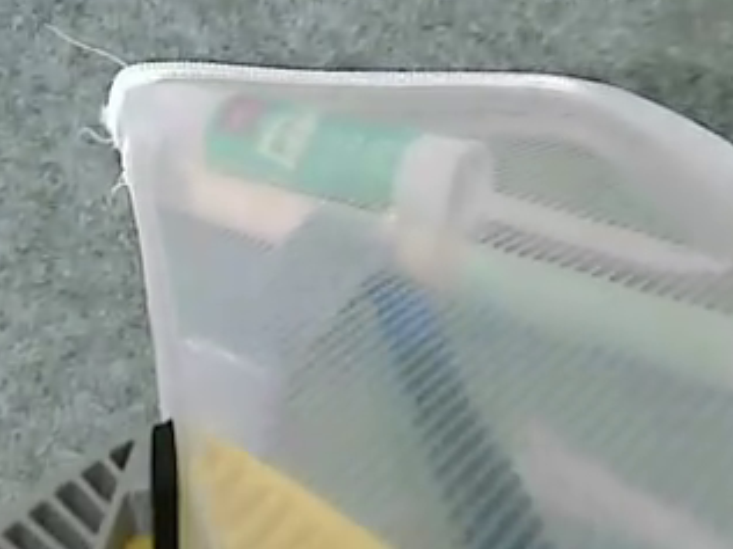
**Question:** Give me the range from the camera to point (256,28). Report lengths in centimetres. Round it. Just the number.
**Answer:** 26

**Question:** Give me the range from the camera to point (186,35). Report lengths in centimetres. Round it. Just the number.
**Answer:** 25

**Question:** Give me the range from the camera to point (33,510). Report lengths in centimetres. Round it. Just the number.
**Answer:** 9

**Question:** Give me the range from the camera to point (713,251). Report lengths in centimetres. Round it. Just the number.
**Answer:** 22

